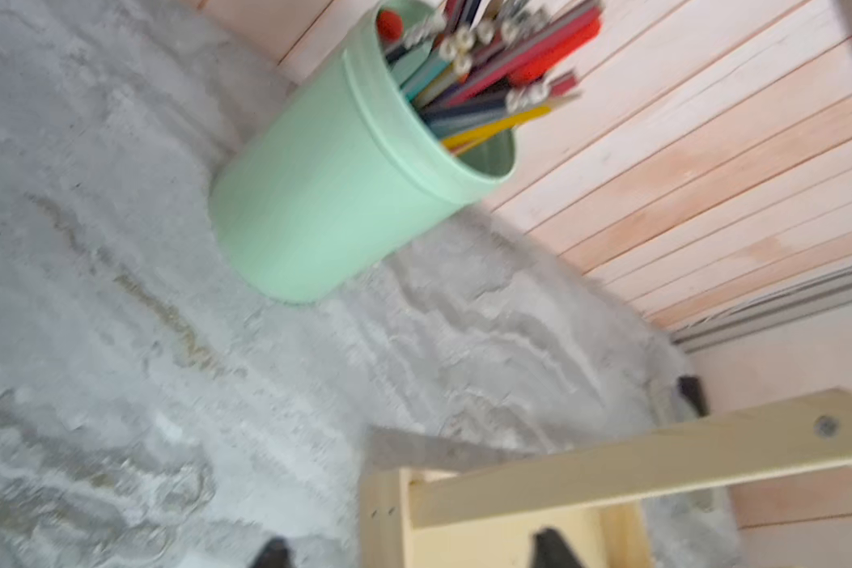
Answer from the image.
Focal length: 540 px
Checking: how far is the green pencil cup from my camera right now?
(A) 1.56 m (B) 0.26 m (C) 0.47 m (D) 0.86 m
(B)
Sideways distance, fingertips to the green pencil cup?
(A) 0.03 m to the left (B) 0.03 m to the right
(A)
